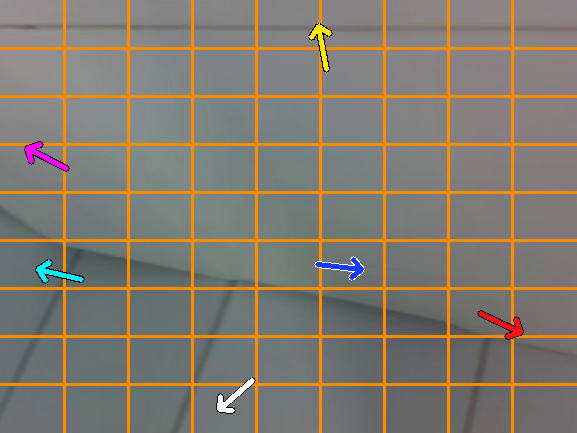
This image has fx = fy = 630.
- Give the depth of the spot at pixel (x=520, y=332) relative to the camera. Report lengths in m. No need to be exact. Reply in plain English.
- As far as I can tell, the spot at pixel (x=520, y=332) is 0.79 meters from the camera.
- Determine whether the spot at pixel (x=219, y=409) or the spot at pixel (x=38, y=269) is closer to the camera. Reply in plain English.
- In this photo, of the spot at pixel (x=219, y=409) and the spot at pixel (x=38, y=269), the one closer to the camera is the spot at pixel (x=219, y=409).
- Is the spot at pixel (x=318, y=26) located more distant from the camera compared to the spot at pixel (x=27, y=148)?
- no
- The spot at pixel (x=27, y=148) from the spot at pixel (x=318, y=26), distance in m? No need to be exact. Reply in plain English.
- Straight-line distance, the spot at pixel (x=27, y=148) to the spot at pixel (x=318, y=26): 0.51 meters.
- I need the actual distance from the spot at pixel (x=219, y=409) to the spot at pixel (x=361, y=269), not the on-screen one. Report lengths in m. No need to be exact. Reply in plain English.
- A string stretched from the spot at pixel (x=219, y=409) to the spot at pixel (x=361, y=269) would measure 0.33 meters.
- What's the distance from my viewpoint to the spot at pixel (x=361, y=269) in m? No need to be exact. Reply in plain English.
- Looking through the camera, the spot at pixel (x=361, y=269) is about 0.77 meters away.
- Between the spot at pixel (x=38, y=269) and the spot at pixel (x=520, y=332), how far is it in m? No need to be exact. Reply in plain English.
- A straight line from the spot at pixel (x=520, y=332) to the spot at pixel (x=38, y=269) would be 0.84 meters long.
